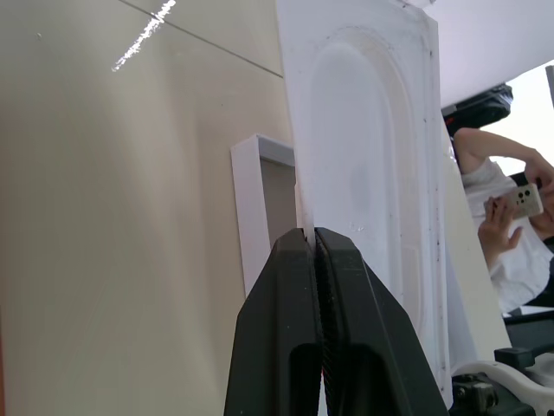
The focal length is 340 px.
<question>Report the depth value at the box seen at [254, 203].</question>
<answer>19.3 cm from the camera.</answer>
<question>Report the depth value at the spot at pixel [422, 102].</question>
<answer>15.2 cm from the camera.</answer>
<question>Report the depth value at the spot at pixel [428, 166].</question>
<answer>15.8 cm from the camera.</answer>
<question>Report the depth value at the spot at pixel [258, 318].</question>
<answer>6.4 cm from the camera.</answer>
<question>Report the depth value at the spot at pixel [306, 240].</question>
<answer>8.8 cm from the camera.</answer>
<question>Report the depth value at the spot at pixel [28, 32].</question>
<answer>13.1 cm from the camera.</answer>
